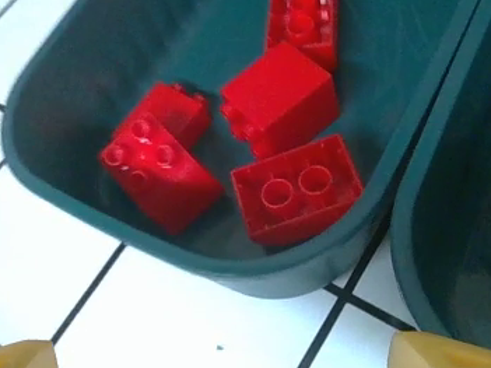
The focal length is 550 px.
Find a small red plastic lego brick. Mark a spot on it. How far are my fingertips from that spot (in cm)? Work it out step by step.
Where the fingertips would meet: pixel (220, 366), depth ≈ 9.3 cm
Small red plastic lego brick: pixel (294, 192), depth ≈ 22.2 cm
Forward = object depth - fingertip depth = 22.2 - 9.3 = 12.9 cm
Right of the fingertips ≈ 3.3 cm
Down from the fingertips ≈ -2.2 cm
Straight-line distance = √(forward² + right² + down²) = √(12.9² + 3.3² + (-2.2)²) = 13.5 cm
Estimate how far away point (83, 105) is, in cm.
26.7
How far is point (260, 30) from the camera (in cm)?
30.0
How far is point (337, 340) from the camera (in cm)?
21.0
